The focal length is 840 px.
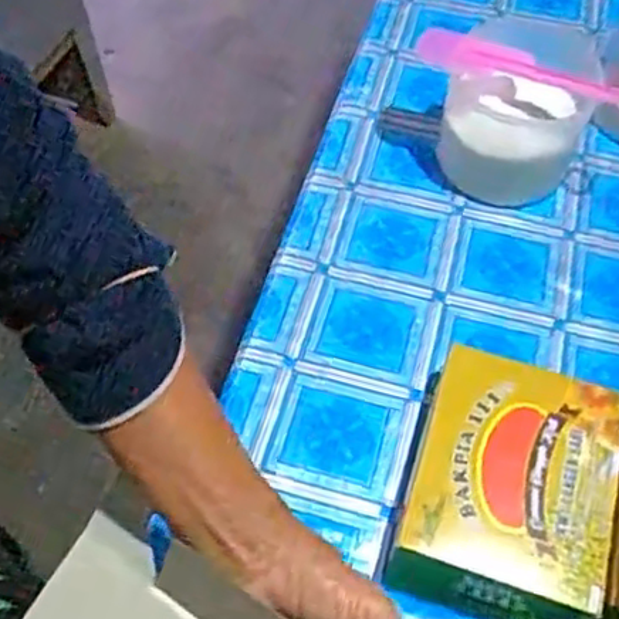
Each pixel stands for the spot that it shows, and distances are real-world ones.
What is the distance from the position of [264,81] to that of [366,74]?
1146 millimetres

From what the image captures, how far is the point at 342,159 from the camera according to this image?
2.591 feet

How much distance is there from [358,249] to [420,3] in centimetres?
32.1

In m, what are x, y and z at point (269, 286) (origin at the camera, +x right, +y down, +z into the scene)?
(-0.034, -0.020, 0.699)

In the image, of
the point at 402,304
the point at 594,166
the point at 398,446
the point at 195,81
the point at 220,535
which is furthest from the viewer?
the point at 195,81

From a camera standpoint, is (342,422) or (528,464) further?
(342,422)

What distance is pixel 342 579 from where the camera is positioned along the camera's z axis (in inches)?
16.36

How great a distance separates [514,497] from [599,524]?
5.5 cm

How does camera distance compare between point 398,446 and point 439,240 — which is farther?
point 439,240

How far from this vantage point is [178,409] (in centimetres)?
40.7

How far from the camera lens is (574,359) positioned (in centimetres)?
67.6

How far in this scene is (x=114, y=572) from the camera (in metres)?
0.448

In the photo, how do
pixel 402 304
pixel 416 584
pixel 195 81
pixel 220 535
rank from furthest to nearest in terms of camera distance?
pixel 195 81
pixel 402 304
pixel 416 584
pixel 220 535

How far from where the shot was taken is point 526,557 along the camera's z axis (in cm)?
52.9

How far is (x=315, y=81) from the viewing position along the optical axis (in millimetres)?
1851

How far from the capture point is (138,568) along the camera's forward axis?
17.60 inches

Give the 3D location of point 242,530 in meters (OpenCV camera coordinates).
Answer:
(-0.033, 0.107, 0.414)

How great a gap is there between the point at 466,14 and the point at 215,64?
1197 millimetres

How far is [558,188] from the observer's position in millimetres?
762

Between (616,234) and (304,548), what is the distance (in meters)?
0.456

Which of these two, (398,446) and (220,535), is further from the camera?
(398,446)

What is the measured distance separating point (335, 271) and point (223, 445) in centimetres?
31.5

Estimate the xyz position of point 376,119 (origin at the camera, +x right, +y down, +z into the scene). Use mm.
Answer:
(65, -183, 800)
